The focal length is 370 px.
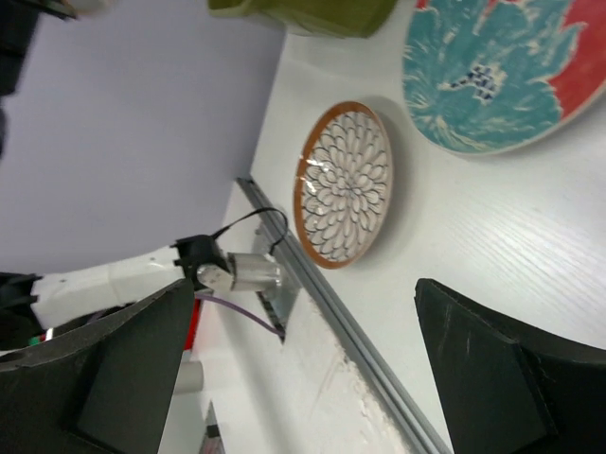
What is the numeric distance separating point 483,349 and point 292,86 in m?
0.63

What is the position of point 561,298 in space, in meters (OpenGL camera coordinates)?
(0.176, -0.048, -0.256)

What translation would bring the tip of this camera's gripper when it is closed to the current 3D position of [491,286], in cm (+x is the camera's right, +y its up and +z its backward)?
(15.2, -2.3, -15.3)

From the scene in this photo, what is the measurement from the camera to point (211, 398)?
3.031ft

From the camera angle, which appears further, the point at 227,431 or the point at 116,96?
the point at 227,431

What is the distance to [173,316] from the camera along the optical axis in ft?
0.41

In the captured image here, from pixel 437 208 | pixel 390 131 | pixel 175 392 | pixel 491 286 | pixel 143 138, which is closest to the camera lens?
pixel 491 286

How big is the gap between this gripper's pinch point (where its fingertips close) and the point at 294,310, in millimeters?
438

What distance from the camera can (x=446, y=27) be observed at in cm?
34.1

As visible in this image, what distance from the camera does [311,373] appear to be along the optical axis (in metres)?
0.52

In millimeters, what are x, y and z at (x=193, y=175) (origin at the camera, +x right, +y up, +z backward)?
(-246, 117, -804)

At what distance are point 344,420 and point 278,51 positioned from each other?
657mm

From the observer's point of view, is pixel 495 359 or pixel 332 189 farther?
pixel 332 189

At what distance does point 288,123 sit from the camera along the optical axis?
0.66 meters

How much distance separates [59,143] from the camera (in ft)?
2.20

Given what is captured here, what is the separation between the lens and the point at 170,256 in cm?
54.1

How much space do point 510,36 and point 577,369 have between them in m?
0.31

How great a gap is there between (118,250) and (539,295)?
31.94 inches

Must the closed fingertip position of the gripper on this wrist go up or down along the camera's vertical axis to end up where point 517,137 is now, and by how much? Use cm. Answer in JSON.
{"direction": "up", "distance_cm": 9.1}

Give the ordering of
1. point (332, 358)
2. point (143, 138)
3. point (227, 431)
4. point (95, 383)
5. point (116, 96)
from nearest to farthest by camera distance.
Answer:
point (95, 383) < point (332, 358) < point (116, 96) < point (143, 138) < point (227, 431)

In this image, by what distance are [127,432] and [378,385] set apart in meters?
0.36

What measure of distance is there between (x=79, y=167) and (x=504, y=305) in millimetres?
744

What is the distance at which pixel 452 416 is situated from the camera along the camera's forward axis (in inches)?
4.45

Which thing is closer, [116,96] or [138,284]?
[138,284]

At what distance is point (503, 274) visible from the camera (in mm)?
294

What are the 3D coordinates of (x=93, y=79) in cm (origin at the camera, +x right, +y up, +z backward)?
(-37.3, 26.0, -64.0)

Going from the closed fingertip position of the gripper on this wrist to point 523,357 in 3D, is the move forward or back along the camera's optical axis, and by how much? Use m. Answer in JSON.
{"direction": "back", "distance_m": 0.073}
